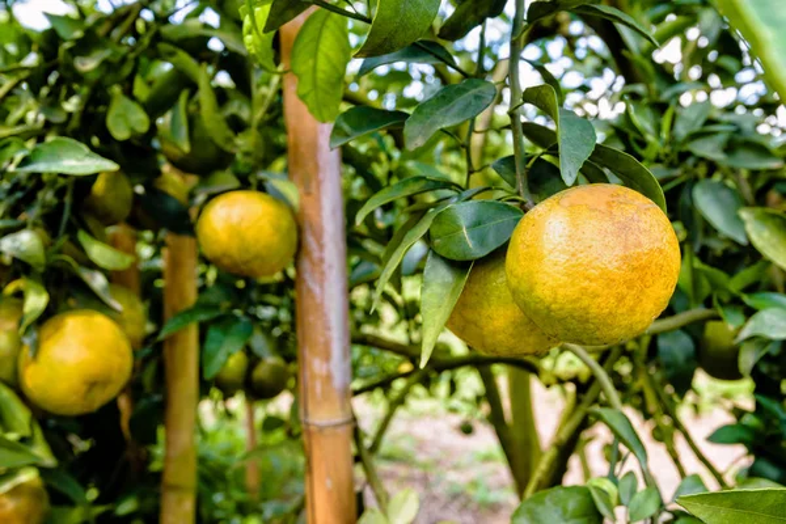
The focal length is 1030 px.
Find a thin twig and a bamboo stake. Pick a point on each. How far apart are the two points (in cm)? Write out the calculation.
Thin twig: pixel (685, 431), depth ≈ 74.8 cm
Bamboo stake: pixel (130, 282), depth ≈ 88.6 cm
Difference in the image plane ≈ 45.1 cm
Depth difference = 88.6 - 74.8 = 13.8 cm
Distance = √(difference in the image plane² + depth difference²) = √(45.1² + 13.8²) = 47.2 cm
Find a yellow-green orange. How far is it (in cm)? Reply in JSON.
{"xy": [594, 263], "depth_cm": 48.1}
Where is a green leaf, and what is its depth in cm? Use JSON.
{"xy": [439, 298], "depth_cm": 50.0}
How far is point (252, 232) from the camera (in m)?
0.682
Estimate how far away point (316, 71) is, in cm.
58.1
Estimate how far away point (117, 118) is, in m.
0.689
